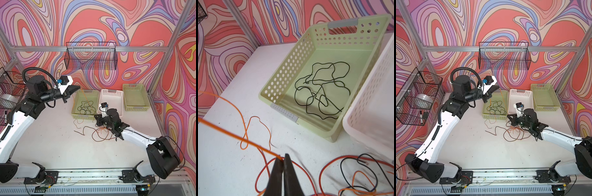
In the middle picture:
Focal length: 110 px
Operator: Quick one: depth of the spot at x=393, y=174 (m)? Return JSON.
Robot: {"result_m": 0.196}
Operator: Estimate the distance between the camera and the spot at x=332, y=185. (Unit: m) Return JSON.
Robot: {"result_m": 0.211}
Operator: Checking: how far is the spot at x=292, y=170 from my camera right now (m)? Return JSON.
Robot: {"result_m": 0.073}
